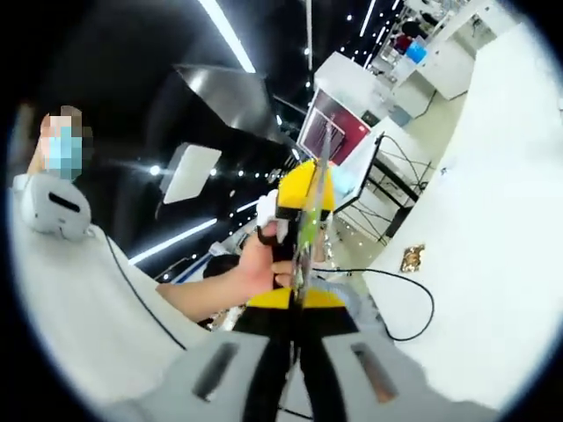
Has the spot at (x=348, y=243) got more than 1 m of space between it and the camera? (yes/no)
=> yes
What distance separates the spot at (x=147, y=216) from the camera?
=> approximately 2.31 m
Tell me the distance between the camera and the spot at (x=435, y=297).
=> approximately 0.20 m
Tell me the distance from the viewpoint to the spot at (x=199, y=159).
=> approximately 2.43 m
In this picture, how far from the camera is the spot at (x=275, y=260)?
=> approximately 0.24 m
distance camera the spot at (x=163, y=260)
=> approximately 3.47 m
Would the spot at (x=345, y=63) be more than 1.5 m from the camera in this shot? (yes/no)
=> yes
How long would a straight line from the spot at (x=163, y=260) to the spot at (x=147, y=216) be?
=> approximately 1.79 m
